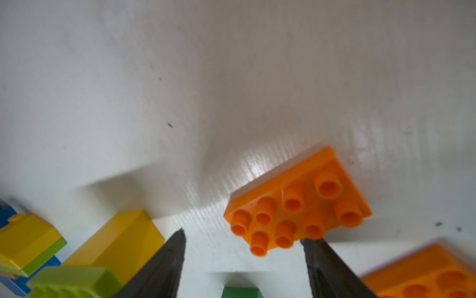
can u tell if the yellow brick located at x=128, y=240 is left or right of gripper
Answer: Left
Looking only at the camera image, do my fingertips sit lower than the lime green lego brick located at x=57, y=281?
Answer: No
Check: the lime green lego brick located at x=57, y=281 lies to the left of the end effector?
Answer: Yes
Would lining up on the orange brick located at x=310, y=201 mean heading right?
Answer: Yes
